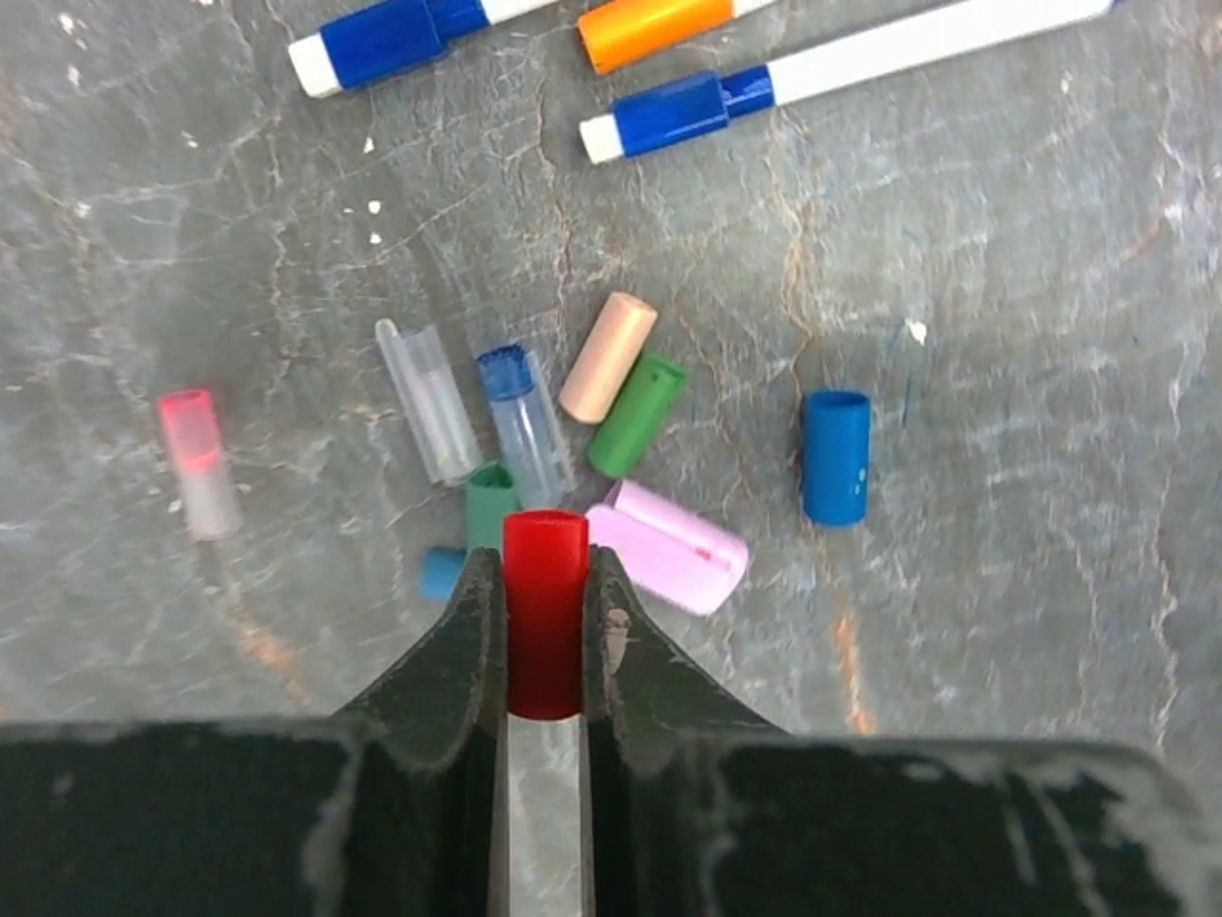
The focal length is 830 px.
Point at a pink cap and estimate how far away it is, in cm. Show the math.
Position in the image: (686, 558)
Edge pixels: (588, 510), (736, 586)
Span in pixels = √((736 − 588)² + (586 − 510)²) = 166 px
Physical span ≈ 4.3 cm
Depth = focal length × physical span ÷ span in pixels = 830 × 4.3 ÷ 166 = 21.5 cm
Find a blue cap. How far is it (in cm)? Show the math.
Position in the image: (831, 409)
Edge pixels: (836, 390), (836, 526)
Span in pixels = 526 − 390 = 136 px
Physical span ≈ 3.3 cm
Depth = focal length × physical span ÷ span in pixels = 830 × 3.3 ÷ 136 = 20.1 cm
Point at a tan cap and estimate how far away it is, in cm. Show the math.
Position in the image: (629, 316)
Edge pixels: (575, 419), (637, 300)
Span in pixels = √((637 − 575)² + (419 − 300)²) = 134 px
Physical span ≈ 3.2 cm
Depth = focal length × physical span ÷ span in pixels = 830 × 3.2 ÷ 134 = 19.8 cm
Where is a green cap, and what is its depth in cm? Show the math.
Position in the image: (657, 381)
Edge pixels: (603, 472), (667, 361)
Span in pixels = √((667 − 603)² + (472 − 361)²) = 128 px
Physical span ≈ 3.2 cm
Depth = focal length × physical span ÷ span in pixels = 830 × 3.2 ÷ 128 = 20.8 cm
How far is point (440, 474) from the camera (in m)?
0.212
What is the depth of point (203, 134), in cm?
19.0
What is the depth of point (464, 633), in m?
0.101
